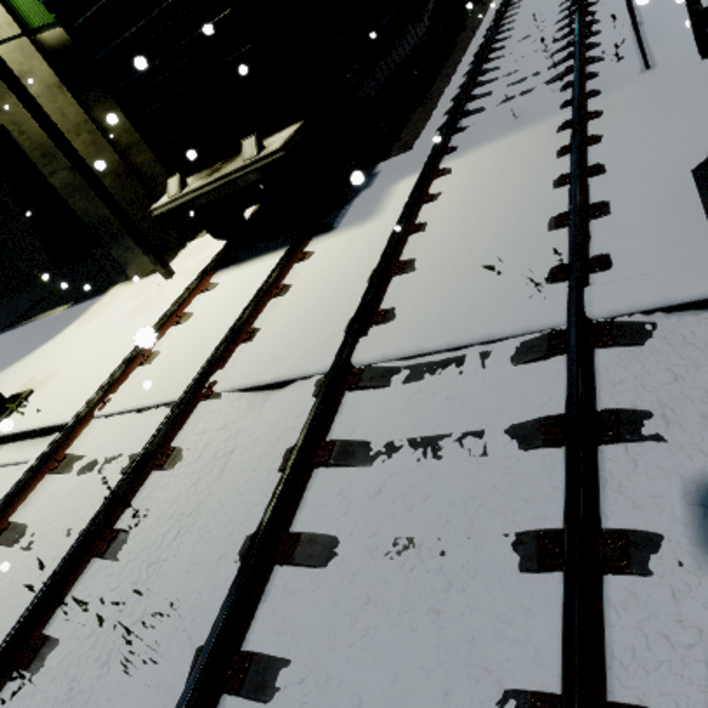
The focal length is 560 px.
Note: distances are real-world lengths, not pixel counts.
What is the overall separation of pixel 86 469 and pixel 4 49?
25.9ft

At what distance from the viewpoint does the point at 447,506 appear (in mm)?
3650

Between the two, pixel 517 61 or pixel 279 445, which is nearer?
pixel 279 445

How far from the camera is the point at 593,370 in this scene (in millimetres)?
3698

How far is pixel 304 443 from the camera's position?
4.48 metres

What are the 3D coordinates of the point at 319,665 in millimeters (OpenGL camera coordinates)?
(-185, -1661, -3359)

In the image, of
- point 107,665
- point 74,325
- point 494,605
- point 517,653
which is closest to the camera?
point 517,653

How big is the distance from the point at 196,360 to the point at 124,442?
1237 mm

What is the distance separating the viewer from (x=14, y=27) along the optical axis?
373 inches

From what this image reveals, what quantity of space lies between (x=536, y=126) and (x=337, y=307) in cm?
380

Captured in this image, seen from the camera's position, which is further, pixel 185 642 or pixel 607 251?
pixel 607 251

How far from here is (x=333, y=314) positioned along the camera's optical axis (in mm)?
6122

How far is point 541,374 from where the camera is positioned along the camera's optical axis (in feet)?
13.0

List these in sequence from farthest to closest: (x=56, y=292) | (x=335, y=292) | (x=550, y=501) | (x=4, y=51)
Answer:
(x=56, y=292) → (x=4, y=51) → (x=335, y=292) → (x=550, y=501)

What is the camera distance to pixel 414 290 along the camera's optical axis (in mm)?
5618

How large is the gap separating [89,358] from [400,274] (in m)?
6.10

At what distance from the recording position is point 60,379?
946 cm

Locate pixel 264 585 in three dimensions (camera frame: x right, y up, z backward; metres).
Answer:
(-0.58, -1.45, -3.90)

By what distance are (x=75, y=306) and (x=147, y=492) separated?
926 cm

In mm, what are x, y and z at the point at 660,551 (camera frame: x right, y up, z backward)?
(1443, -899, -2791)

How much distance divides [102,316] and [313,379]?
24.4 ft

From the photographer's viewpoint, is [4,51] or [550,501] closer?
[550,501]

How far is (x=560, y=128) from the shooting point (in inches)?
263
